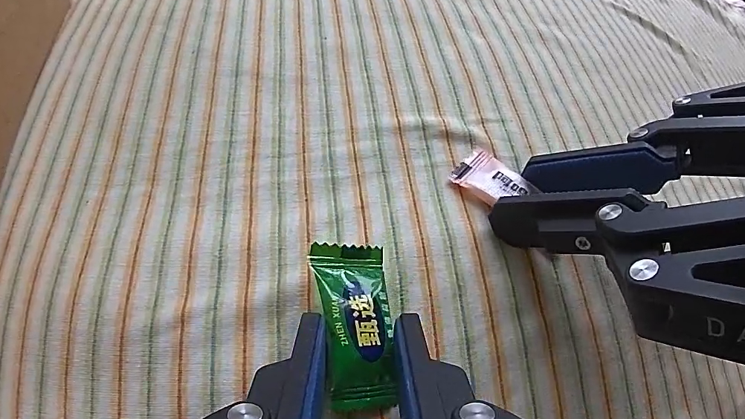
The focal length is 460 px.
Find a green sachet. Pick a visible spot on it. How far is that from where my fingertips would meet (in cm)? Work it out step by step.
Where the fingertips would meet: at (359, 329), depth: about 13.1 cm
Green sachet: at (350, 277), depth: about 12.1 cm
Forward = object depth - fingertip depth = 12.1 - 13.1 = -1.0 cm
Right of the fingertips: about -0.2 cm
Down from the fingertips: about -1.7 cm
Distance = sqrt(forward^2 + right^2 + down^2) = sqrt((-1.0)^2 + (-0.2)^2 + (-1.7)^2) = 2.0 cm
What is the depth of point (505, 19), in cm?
23.0
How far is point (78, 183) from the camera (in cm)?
14.5
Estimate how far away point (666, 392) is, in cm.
12.6
